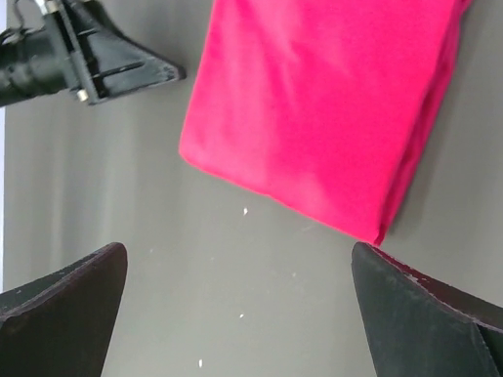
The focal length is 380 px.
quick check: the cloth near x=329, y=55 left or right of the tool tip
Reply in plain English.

The lateral correction needed for the cloth near x=329, y=55 is to the right.

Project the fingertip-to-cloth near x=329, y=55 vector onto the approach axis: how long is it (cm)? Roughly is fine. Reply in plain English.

In the gripper's forward direction, the gap from the tips to the cloth near x=329, y=55 measures 18 cm.

